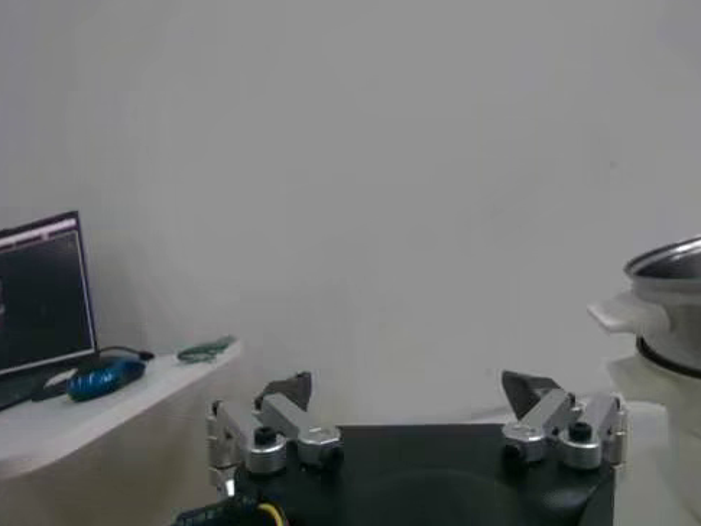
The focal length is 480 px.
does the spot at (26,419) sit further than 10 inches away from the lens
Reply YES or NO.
YES.
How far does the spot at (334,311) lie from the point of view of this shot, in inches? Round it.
That's 30 inches.
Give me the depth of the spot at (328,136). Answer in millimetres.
I'd estimate 737 millimetres.
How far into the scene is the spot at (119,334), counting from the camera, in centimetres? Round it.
The depth is 86 centimetres.
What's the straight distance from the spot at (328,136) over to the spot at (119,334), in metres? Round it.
About 0.51 metres.
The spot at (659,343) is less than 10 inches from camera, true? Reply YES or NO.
NO.
